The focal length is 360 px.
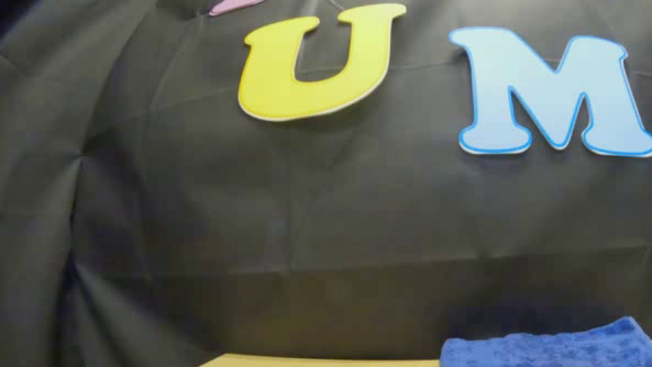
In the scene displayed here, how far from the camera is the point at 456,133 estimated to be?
0.591 meters

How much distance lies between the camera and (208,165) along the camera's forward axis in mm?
693

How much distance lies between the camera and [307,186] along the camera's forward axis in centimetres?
63.7

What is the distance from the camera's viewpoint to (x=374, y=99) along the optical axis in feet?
2.132

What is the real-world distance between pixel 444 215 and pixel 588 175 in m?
0.275

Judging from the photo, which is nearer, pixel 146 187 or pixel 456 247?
pixel 456 247

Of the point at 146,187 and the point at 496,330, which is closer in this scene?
the point at 496,330

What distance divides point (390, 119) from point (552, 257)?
1.309 ft

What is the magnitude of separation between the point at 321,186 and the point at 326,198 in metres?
0.026

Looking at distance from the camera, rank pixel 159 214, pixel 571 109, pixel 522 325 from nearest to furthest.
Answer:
pixel 522 325 → pixel 571 109 → pixel 159 214

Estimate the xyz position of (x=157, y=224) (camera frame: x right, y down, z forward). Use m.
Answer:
(-0.366, 0.072, 0.697)

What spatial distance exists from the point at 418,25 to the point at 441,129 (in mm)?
308

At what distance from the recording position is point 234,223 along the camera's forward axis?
65.7cm

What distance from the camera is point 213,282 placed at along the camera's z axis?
654mm

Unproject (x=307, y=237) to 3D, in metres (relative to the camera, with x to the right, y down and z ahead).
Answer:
(-0.034, 0.106, 0.616)

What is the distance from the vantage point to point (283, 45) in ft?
2.480

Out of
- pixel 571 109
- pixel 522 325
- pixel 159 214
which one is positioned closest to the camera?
pixel 522 325

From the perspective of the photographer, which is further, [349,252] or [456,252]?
[349,252]

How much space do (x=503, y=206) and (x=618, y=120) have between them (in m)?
0.307

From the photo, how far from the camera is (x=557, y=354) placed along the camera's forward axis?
0.364 metres

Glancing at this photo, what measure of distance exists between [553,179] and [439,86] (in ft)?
0.950

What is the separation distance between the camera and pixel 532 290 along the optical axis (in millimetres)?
486

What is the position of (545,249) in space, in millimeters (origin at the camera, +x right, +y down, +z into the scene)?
(361, 112, 490)
